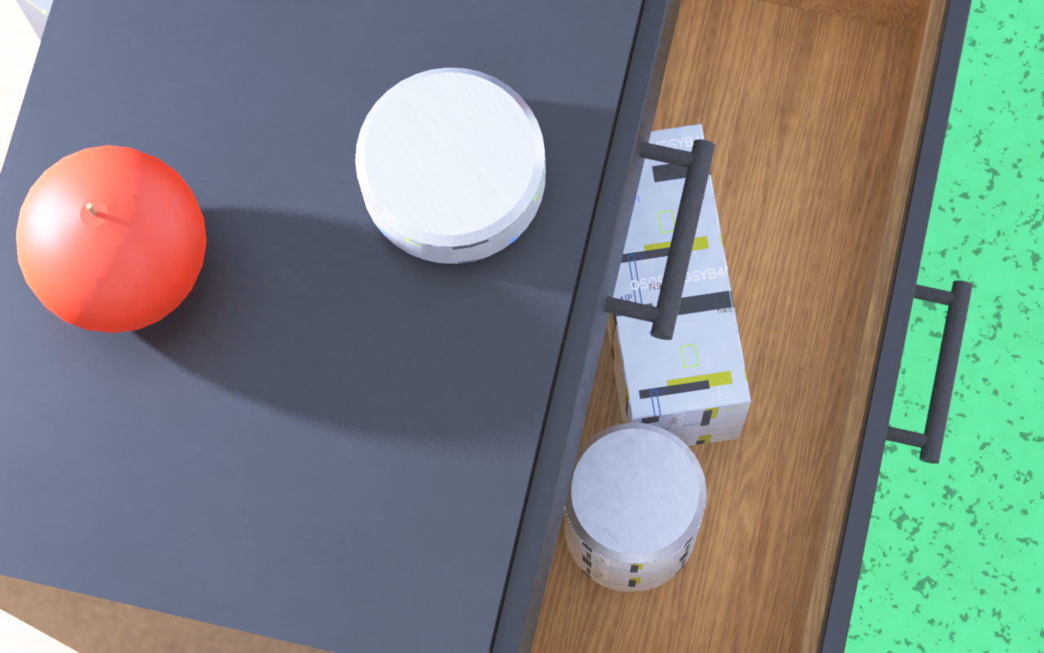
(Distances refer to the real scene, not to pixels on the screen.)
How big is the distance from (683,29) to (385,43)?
330mm

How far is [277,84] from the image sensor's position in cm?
105.5

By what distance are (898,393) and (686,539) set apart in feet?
3.372

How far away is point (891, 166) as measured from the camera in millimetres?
1272

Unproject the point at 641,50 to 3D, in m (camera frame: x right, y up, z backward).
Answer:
(0.057, 0.131, -1.068)

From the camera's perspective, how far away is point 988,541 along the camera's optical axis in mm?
2107

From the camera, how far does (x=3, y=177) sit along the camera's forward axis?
1047 millimetres

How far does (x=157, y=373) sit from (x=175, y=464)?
0.043 m

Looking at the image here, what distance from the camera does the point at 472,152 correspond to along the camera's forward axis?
1.007 meters

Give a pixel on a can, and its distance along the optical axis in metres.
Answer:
[451, 165], 1.006 metres

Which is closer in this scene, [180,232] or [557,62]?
[180,232]

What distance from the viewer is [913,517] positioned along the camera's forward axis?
211.5cm

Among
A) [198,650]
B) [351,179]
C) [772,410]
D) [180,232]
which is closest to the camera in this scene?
[180,232]

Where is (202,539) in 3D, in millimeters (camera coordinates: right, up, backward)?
(-142, -95, -1000)

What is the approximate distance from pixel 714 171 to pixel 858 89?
0.100 metres

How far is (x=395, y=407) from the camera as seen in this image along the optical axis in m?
1.013

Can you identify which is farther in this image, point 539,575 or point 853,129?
point 853,129

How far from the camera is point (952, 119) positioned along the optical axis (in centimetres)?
221.6
